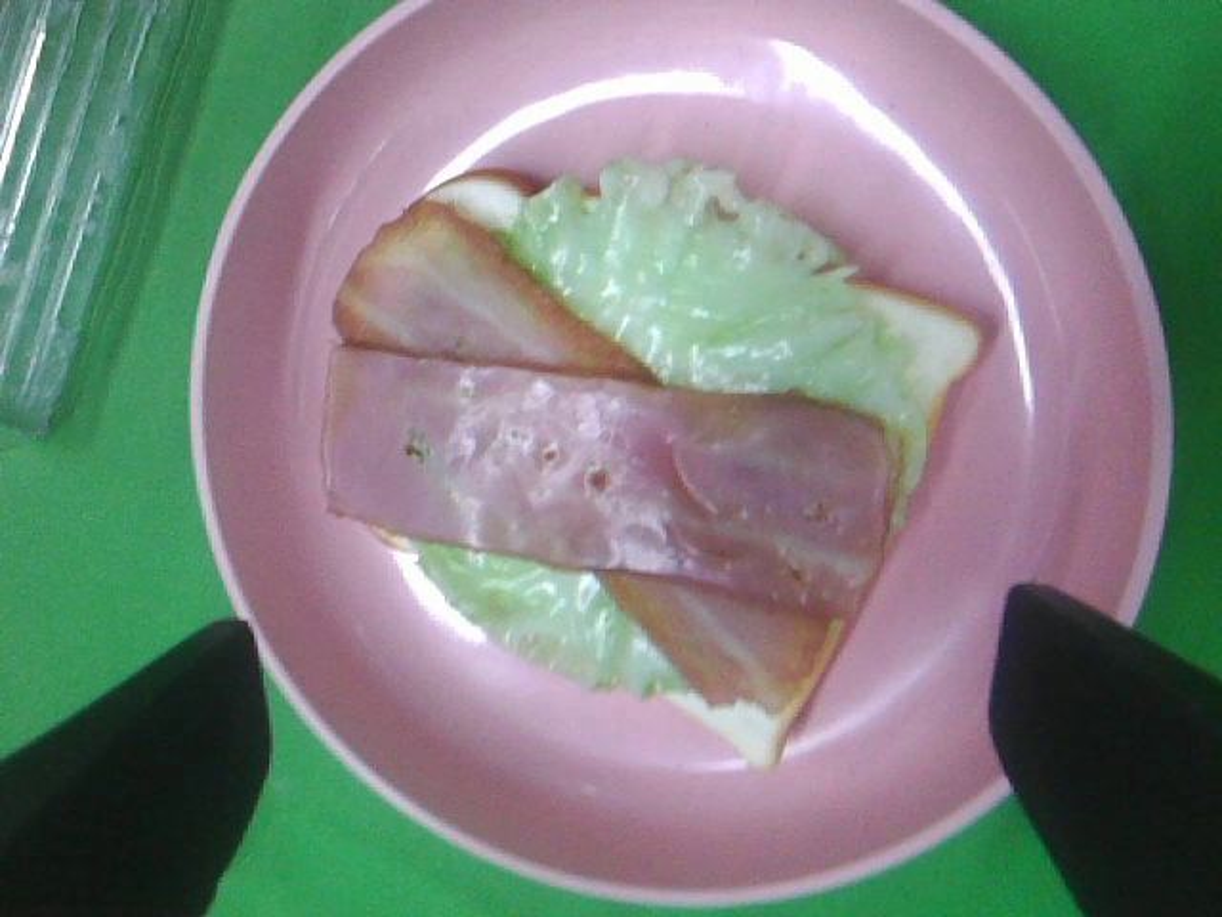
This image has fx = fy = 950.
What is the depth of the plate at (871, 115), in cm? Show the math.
True size ≈ 20.5 cm
Opposite edges: (195, 451), (1169, 451)
Size in the image = 1169 - 195 = 974 px
Distance from the camera = focal length * true size / size in the image = 950 * 20.5 / 974 = 20.0 cm
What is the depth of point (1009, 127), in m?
0.187
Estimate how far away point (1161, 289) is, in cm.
20.2
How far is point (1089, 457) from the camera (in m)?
0.193
